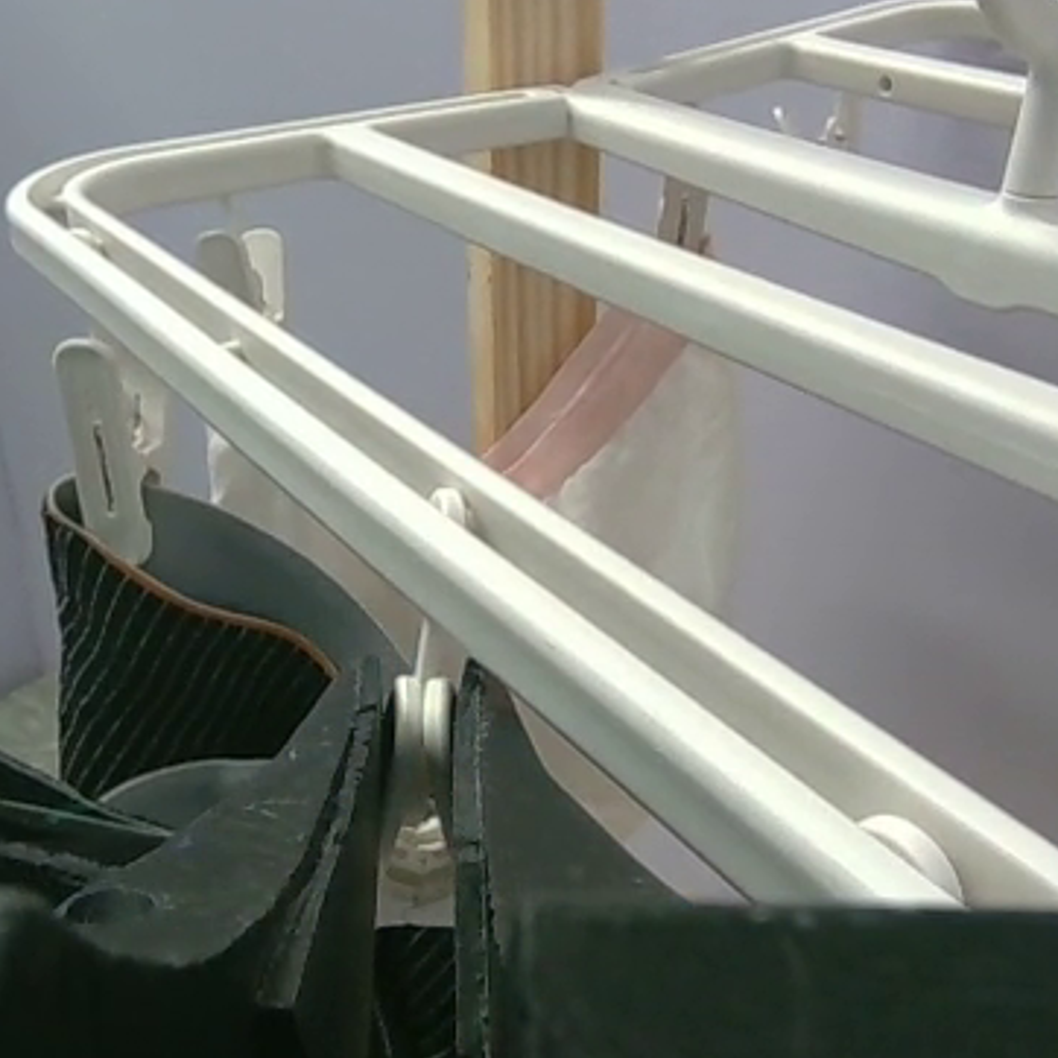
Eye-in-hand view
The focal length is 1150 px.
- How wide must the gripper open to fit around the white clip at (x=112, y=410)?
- about 2.0 cm
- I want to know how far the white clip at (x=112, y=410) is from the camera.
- about 24.7 cm
